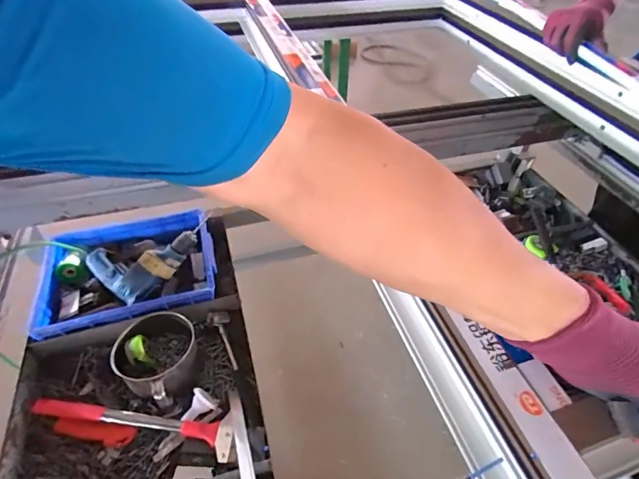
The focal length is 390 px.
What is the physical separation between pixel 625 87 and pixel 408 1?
0.687m

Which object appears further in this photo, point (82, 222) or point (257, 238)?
point (257, 238)

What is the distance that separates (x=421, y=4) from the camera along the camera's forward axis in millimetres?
1203

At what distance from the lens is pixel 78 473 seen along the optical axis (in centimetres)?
67.2

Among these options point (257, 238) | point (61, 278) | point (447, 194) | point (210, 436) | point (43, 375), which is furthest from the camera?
point (257, 238)

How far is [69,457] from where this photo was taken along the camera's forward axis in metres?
0.683

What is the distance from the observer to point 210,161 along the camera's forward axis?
8.67 inches

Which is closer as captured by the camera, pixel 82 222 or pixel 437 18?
pixel 82 222

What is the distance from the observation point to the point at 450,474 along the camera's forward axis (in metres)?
1.092

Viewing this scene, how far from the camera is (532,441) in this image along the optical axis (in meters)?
0.267

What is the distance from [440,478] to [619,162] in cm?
96.8

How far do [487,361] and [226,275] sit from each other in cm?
74.3

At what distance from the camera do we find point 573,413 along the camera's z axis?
0.279 meters

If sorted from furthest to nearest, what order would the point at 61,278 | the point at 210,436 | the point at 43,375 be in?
the point at 61,278
the point at 43,375
the point at 210,436

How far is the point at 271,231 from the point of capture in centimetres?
114.3

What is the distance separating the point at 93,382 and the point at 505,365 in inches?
30.28

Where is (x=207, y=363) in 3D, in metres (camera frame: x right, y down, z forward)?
(-0.226, 0.251, 0.808)

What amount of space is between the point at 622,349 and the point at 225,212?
896 mm

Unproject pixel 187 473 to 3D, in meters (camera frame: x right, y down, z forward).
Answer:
(-0.212, 0.377, 0.645)

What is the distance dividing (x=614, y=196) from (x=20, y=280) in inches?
67.42

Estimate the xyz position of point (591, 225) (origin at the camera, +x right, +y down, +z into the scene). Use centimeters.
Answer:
(73.4, -3.7, 103.4)

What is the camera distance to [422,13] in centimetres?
120.4

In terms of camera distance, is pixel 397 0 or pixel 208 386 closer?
pixel 208 386
